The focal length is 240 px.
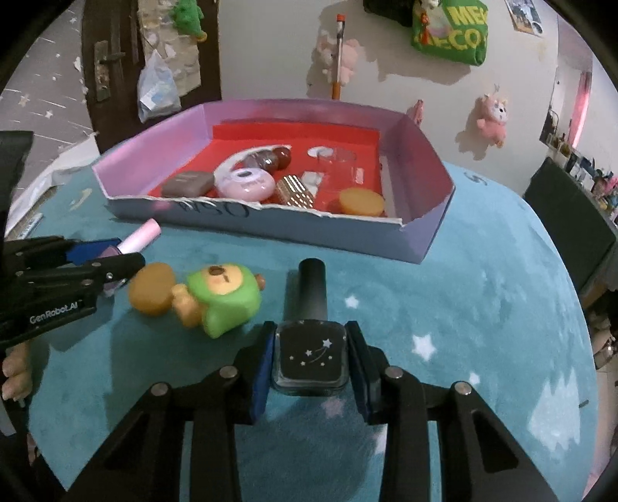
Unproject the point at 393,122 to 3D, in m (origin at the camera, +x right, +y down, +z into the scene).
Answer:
(0.114, -0.199, 0.265)

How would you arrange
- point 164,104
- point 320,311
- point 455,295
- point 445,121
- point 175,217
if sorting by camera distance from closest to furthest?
point 320,311, point 455,295, point 175,217, point 164,104, point 445,121

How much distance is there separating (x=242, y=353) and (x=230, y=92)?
1456 mm

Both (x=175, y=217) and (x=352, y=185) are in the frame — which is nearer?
(x=175, y=217)

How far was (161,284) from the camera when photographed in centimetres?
12.9

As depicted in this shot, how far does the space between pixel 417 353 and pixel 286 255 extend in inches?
4.31

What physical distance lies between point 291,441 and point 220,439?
5.9cm

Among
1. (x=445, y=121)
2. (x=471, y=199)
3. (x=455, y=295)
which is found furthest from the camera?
(x=445, y=121)

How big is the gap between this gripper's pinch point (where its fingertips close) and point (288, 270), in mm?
48

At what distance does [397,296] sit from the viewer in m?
0.148

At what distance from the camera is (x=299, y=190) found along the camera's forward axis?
183 mm

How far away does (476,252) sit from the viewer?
0.179 meters

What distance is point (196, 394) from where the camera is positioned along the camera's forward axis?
0.069 meters

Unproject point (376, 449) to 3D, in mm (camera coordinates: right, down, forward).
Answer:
(32, 89, 87)

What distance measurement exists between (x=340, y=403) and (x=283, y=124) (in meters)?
0.335

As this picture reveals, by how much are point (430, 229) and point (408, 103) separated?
1.088 metres

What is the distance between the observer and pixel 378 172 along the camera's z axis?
0.817 feet

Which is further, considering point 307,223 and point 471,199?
point 471,199

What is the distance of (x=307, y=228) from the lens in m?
0.155

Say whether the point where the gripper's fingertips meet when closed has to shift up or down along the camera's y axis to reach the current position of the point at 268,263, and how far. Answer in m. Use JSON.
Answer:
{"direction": "up", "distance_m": 0.040}

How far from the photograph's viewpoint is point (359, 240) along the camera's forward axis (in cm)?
15.5

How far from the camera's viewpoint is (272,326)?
0.373 feet

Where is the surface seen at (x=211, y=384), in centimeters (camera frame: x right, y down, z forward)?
(-3.4, 4.0, 7.0)

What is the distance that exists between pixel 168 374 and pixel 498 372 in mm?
204

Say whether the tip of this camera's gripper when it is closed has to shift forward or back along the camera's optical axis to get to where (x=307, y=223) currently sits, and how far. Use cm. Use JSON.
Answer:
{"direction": "forward", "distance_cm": 2.0}

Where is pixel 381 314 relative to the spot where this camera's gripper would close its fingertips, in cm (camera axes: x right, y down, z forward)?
(4.3, -0.8, 0.9)
